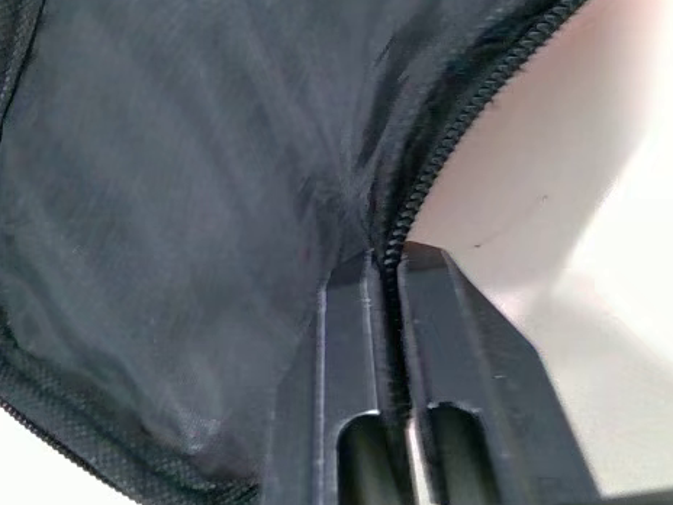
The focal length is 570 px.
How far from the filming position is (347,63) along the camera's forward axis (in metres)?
0.106

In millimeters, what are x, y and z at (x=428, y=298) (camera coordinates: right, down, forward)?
(12, 6, 75)

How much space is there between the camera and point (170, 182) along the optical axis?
0.120 m

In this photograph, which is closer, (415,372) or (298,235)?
(415,372)

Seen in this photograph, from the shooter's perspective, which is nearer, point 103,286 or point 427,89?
point 427,89

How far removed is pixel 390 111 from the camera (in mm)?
98

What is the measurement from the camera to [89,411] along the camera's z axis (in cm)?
12.2

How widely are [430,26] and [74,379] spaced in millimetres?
104

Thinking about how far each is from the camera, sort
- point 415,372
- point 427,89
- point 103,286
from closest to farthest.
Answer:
point 415,372 < point 427,89 < point 103,286

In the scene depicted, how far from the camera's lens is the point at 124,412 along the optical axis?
0.121 metres

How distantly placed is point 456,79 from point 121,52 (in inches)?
2.96

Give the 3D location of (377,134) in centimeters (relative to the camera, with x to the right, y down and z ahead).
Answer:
(0.7, -2.0, 9.9)

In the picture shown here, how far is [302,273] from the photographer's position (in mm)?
109

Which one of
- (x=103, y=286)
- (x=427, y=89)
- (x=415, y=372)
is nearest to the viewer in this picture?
(x=415, y=372)

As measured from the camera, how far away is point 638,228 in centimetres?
11.2

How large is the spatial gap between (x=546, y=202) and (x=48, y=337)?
0.113m

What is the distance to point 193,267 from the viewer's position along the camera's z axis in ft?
0.391

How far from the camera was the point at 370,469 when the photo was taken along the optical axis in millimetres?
61

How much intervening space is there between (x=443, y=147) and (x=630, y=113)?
0.048 m

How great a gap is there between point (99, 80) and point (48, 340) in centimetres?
6.0

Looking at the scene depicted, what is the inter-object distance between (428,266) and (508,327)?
0.016 metres

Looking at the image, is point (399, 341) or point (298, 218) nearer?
point (399, 341)

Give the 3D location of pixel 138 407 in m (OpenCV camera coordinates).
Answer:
(-0.042, 0.033, 0.122)
